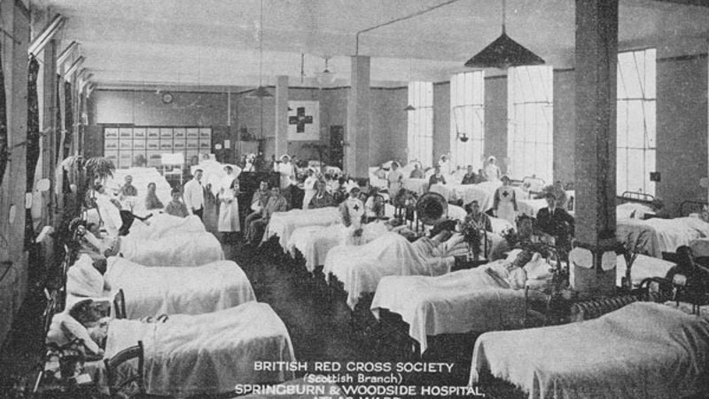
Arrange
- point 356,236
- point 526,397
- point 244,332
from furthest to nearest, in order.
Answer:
point 356,236 → point 244,332 → point 526,397

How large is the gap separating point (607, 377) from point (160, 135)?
881 inches

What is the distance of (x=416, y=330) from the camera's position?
18.3 feet

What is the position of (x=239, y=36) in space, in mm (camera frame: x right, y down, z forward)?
(-2084, -2954, 11461)

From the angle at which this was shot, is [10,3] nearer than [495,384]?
No

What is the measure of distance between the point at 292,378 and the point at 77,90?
554 inches

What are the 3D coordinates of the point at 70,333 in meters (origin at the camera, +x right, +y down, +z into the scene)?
(-2.00, 0.95, 4.45)

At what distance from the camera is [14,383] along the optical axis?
108 inches

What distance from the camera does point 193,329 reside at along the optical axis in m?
4.85

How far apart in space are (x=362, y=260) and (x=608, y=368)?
11.3ft

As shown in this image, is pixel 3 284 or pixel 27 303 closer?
pixel 3 284

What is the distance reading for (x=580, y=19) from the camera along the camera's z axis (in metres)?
5.68

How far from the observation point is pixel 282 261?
10.1 m

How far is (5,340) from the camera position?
19.0 feet

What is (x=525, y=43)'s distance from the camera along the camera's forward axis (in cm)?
1248

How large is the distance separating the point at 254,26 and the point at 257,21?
14.7 inches

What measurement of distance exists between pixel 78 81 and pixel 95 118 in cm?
727

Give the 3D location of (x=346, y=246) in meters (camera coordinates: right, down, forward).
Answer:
(-0.11, 0.59, 7.89)

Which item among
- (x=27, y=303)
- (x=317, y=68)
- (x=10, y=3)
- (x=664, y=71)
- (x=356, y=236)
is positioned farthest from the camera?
(x=317, y=68)

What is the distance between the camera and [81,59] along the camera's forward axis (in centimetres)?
1476

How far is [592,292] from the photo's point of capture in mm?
5605

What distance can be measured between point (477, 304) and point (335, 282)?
242 centimetres
